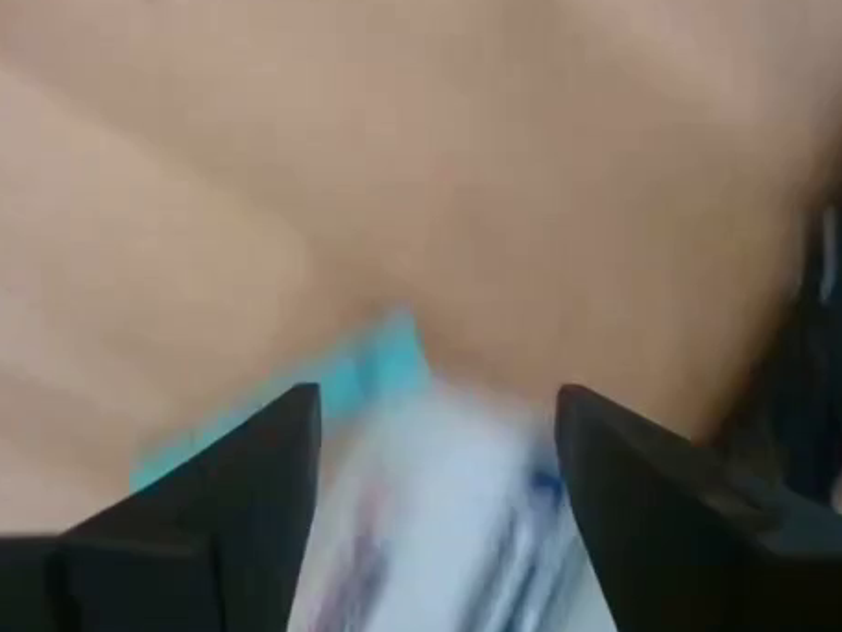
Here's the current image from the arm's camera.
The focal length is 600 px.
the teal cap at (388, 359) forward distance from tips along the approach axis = 125 millimeters
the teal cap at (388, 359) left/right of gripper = left
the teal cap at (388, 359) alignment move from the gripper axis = 12 millimeters left / 52 millimeters down
